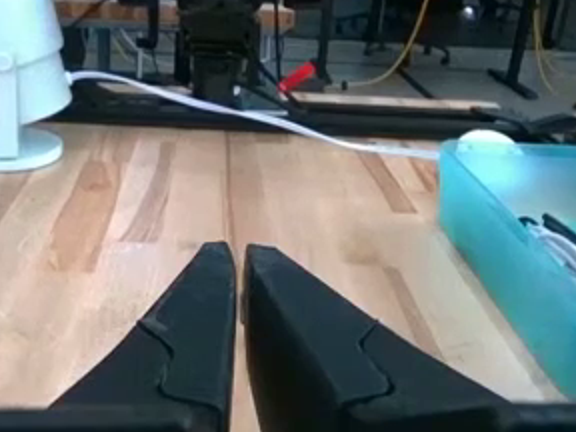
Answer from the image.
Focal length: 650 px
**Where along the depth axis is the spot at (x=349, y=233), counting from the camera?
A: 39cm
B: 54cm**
B

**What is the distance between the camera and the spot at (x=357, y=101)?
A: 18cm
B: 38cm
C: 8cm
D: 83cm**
D

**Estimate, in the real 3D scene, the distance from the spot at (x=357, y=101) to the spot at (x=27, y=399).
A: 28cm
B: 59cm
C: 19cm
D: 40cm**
B

